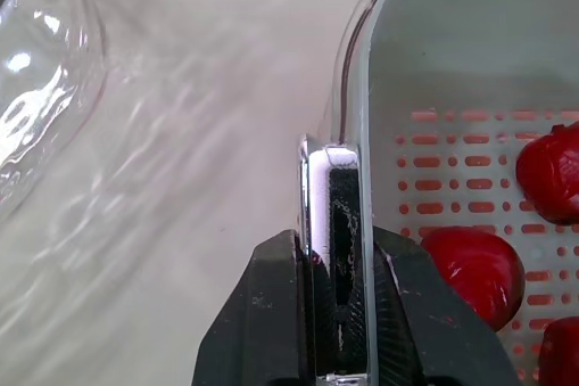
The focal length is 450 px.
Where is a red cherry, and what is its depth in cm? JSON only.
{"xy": [477, 262], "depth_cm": 13.0}
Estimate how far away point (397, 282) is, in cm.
6.9
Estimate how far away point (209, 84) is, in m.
0.17
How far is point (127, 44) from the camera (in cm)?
16.5
